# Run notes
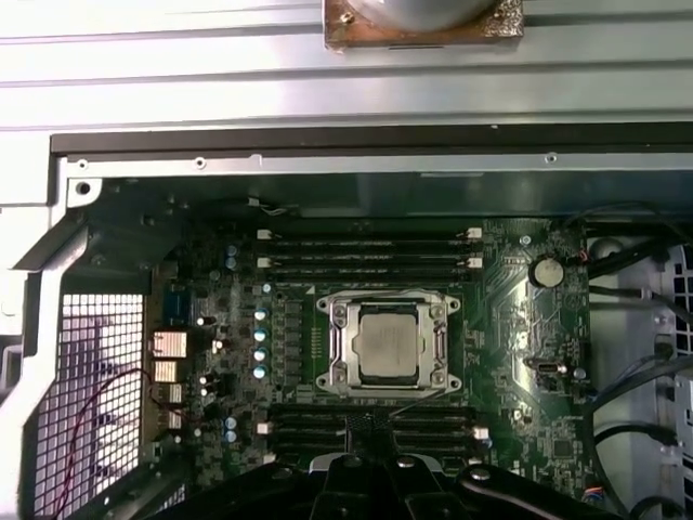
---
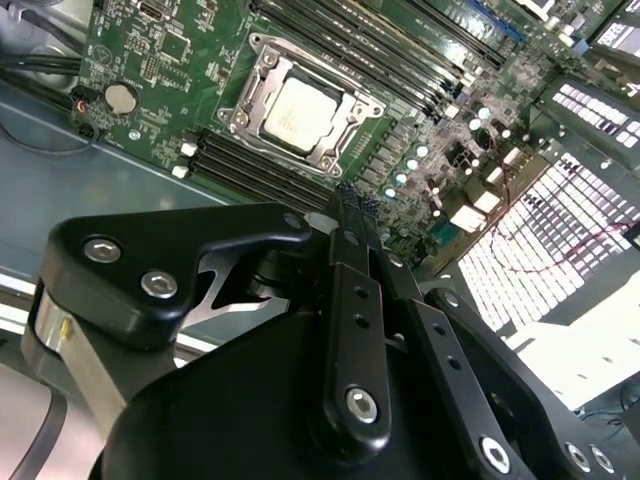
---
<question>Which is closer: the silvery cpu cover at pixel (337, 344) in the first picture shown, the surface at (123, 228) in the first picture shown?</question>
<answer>surface at (123, 228) in the first picture shown</answer>
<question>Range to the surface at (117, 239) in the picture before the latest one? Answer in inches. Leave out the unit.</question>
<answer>8.5</answer>
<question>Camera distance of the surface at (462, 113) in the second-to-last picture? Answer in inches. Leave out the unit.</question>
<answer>13.3</answer>
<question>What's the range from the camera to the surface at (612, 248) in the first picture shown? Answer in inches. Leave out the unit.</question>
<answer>12.6</answer>
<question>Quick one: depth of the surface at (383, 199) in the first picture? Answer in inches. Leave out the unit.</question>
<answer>10.4</answer>
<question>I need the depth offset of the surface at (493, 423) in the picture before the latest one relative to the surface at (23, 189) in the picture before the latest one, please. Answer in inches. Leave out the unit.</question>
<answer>5.0</answer>
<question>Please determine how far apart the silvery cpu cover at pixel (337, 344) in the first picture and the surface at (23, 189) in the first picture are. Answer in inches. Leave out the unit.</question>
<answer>8.0</answer>
